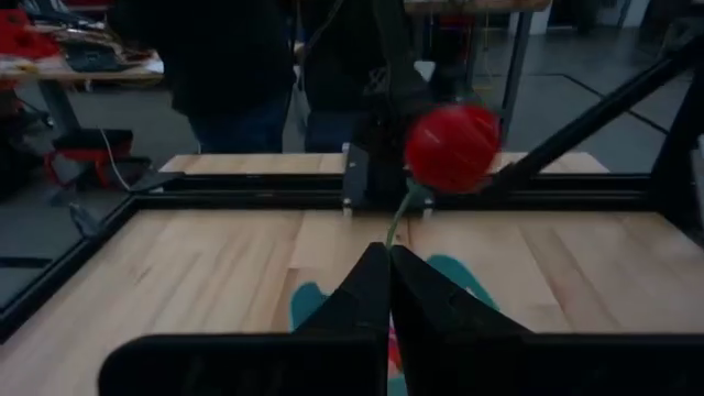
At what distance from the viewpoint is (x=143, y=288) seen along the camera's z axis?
38.5 cm

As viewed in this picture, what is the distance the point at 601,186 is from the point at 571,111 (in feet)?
9.400

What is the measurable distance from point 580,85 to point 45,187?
4.608m

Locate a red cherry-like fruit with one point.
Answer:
(451,147)

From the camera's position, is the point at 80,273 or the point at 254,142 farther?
the point at 254,142

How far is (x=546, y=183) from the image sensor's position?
0.514m

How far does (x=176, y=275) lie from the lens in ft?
1.319

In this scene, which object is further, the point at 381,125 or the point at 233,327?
the point at 381,125

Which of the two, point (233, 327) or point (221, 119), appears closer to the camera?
point (233, 327)

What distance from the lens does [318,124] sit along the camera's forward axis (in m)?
1.781

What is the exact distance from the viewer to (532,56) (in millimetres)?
4245

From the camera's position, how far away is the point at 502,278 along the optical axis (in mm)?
379

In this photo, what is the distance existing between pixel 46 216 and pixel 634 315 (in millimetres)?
2778

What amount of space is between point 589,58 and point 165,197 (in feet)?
16.001

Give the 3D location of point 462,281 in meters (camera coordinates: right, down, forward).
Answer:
(0.093, 0.069, 0.307)

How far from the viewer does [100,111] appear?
3.382 metres

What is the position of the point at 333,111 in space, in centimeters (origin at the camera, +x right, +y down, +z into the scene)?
(-11.1, -48.7, 194.0)

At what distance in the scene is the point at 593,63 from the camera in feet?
12.735
